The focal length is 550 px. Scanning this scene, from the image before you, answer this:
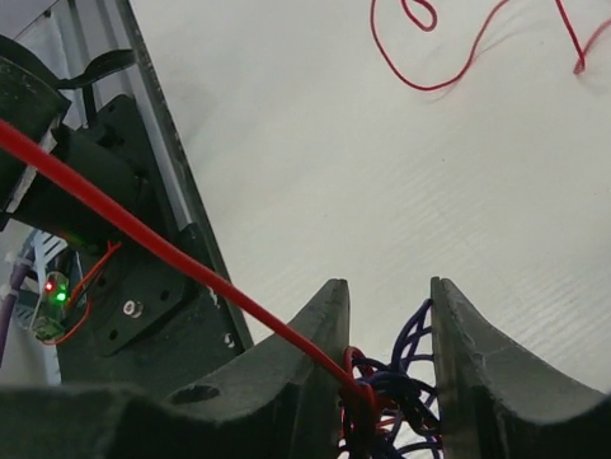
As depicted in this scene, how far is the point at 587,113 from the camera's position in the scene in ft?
0.792

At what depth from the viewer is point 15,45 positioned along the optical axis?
0.993ft

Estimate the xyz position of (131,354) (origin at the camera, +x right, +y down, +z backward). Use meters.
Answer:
(-0.098, 0.071, -0.334)

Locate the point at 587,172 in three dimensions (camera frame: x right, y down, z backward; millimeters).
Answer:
(127, -26, -231)

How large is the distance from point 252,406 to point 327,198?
0.245 metres

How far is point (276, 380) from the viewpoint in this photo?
81 mm

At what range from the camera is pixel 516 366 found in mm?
82

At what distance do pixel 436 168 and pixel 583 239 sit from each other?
83 mm

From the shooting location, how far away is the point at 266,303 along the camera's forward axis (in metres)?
0.302

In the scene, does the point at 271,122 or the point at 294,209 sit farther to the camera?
the point at 271,122

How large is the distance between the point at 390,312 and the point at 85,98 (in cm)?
32.8

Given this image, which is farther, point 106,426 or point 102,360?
point 102,360

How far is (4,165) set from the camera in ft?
0.944

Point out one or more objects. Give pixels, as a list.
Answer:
- loose red strand (473,55)

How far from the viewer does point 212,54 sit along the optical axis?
41.6 cm

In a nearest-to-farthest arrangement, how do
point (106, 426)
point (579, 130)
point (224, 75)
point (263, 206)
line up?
point (106, 426), point (579, 130), point (263, 206), point (224, 75)

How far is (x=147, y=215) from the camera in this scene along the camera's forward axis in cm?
36.7

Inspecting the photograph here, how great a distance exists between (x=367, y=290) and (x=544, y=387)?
0.200 metres
